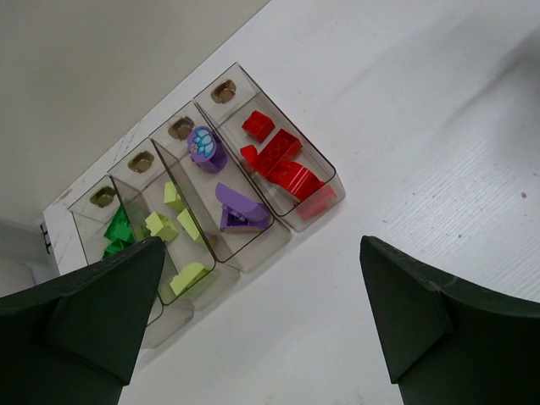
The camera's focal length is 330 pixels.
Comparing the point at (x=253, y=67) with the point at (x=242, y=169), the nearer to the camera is the point at (x=242, y=169).
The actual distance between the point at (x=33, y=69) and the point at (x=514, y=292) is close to twenty-four inches.
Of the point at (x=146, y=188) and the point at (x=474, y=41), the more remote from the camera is the point at (x=146, y=188).
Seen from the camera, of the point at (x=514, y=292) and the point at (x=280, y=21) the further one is the point at (x=280, y=21).
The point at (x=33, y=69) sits seventeen inches from the camera.
